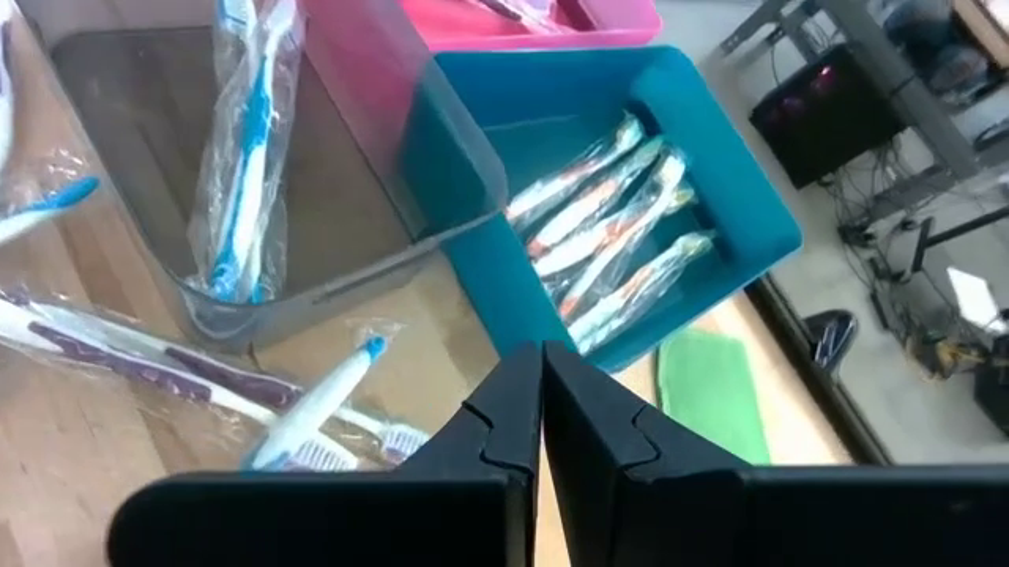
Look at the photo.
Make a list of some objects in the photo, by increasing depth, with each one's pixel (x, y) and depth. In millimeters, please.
purple and white toothbrush: [65, 333]; 177 mm
blue and white toothbrush: [24, 218]; 187 mm
purple and white toothbrush: [194, 375]; 198 mm
blue and white toothbrush: [287, 441]; 199 mm
blue and white toothbrush: [235, 274]; 201 mm
clear gray plastic bin: [387, 166]; 298 mm
green cloth: [705, 385]; 356 mm
teal plastic bin: [538, 111]; 373 mm

